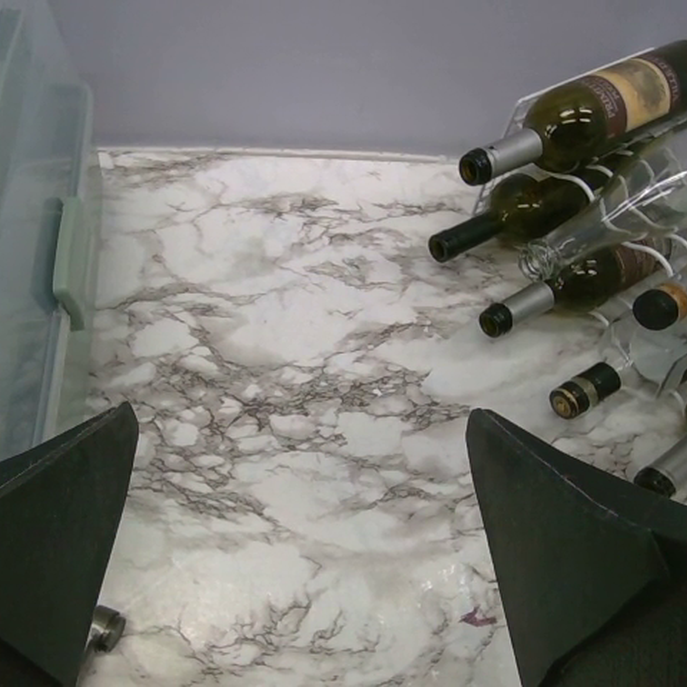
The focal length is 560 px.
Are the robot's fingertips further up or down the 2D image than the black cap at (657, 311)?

down

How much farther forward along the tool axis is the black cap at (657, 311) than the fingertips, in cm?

18.6 cm

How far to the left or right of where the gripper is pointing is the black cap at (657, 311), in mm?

right 236 mm

